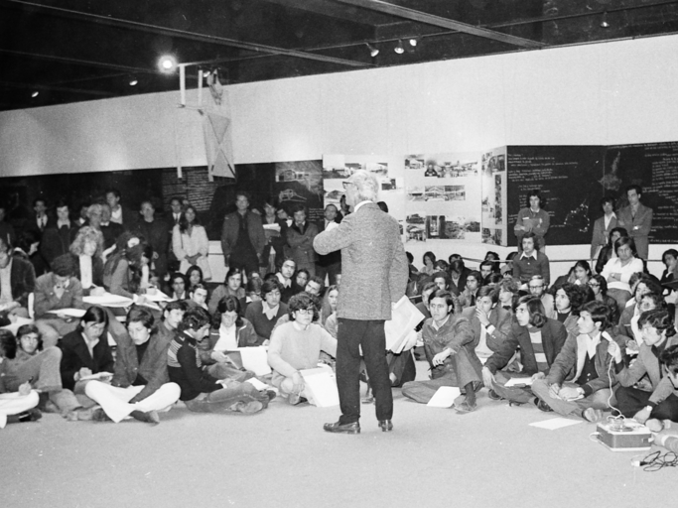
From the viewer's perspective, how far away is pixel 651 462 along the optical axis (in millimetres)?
4558

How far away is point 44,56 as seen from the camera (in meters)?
10.9

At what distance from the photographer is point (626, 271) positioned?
8.67 meters

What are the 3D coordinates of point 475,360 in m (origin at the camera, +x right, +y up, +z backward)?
(1.10, -0.86, -6.56)

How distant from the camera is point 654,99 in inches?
397

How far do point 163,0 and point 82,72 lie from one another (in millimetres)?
3805

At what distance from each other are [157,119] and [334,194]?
372 centimetres

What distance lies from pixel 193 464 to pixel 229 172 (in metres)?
8.73

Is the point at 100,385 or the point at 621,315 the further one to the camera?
the point at 621,315

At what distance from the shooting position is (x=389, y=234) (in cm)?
546

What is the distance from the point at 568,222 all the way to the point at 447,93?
8.33 ft

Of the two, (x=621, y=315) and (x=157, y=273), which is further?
(x=157, y=273)

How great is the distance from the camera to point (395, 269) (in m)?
5.53

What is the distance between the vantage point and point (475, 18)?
959 cm

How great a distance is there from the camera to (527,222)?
1049 cm

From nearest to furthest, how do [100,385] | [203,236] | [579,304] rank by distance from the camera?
[100,385], [579,304], [203,236]

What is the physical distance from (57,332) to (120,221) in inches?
189

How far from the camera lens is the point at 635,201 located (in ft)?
33.2

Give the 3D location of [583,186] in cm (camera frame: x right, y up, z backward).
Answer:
(318, 89, -1057)

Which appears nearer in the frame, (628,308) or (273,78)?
(628,308)

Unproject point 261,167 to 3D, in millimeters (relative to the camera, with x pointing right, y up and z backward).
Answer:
(-1200, 1355, -13020)

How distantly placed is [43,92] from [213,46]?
4136mm

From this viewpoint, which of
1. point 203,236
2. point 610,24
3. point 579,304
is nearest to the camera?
point 579,304
